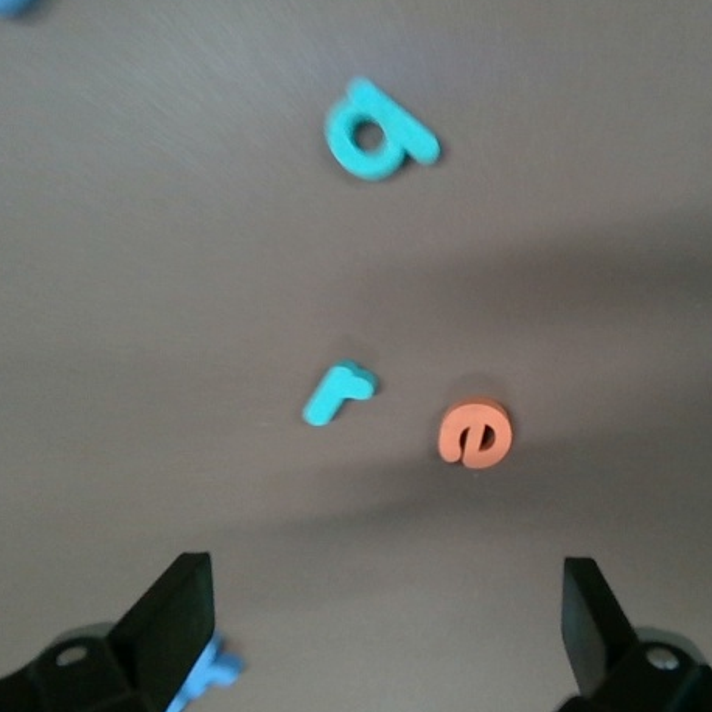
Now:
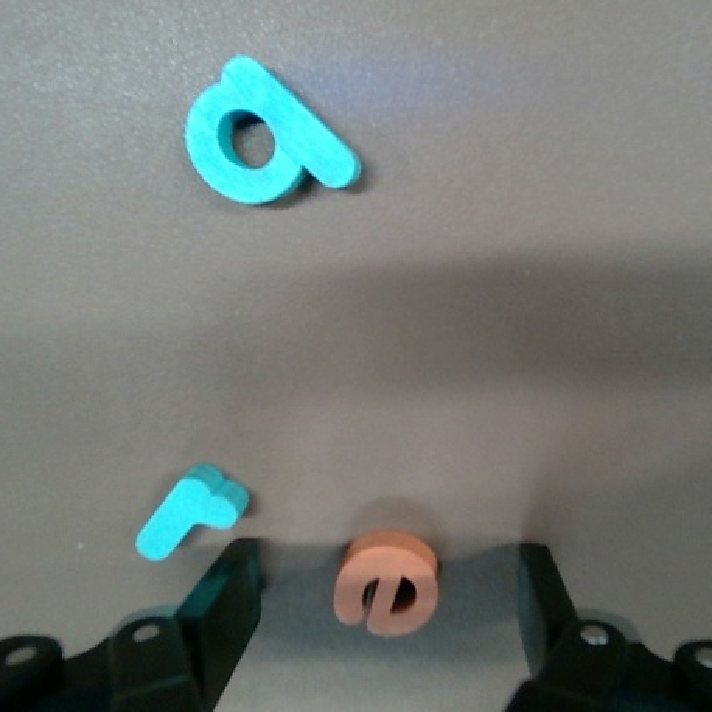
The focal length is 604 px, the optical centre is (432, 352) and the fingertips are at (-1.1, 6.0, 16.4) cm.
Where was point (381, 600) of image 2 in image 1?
[472, 442]
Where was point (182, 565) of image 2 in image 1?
[335, 429]
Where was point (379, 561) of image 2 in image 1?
[469, 415]
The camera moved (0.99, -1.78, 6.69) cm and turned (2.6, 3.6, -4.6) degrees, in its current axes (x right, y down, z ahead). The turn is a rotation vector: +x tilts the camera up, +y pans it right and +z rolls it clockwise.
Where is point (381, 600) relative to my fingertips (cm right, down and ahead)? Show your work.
Match in image 1: (472, 442)
Lens distortion: small
With the camera's turn undone = (472, 442) rotated by (-2.6, -3.6, 4.6) degrees = (426, 471)
Parallax in y = 471 - 600 = -129 px
Pixels from centre = 471 - 352 = 119 px
Depth = (focal length * move down - pixels from centre * move ahead) / parallax = (604 * (-1.78) - 119 * 6.69) / (-129) = (-1075.12 - 796.11) / (-129) = -1871.23 / (-129) = 14.5 cm
Right of the camera = (x - centre x) * depth / focal length = (381 - 432) * 14.5 / 604 = -1.2 cm
Down from the camera = (y - centre y) * depth / focal length = (600 - 352) * 14.5 / 604 = 6.0 cm
Offset = (right, down, depth) - fingertips = (-1.2, 6.0, 14.5) - (-1.1, 6.0, 16.4) = (-0.1, 0.0, -1.9) cm
Would the fingertips close on that exact spot? yes
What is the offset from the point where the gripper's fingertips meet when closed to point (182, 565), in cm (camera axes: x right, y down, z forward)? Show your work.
Match in image 1: (335, 429)
Lens distortion: small
With the camera's turn undone = (335, 429) rotated by (-2.6, -3.6, 4.6) degrees = (288, 448)
Parallax in y = 448 - 565 = -117 px
Pixels from centre = 448 - 352 = 96 px
Depth = (focal length * move down - pixels from centre * move ahead) / parallax = (604 * (-1.78) - 96 * 6.69) / (-117) = (-1075.12 - 642.24) / (-117) = -1717.36 / (-117) = 14.7 cm
Right of the camera = (x - centre x) * depth / focal length = (182 - 432) * 14.7 / 604 = -6.1 cm
Down from the camera = (y - centre y) * depth / focal length = (565 - 352) * 14.7 / 604 = 5.2 cm
Offset = (right, down, depth) - fingertips = (-6.1, 5.2, 14.7) - (-1.1, 6.0, 16.4) = (-5.0, -0.8, -1.7) cm
Would the fingertips close on that exact spot? no
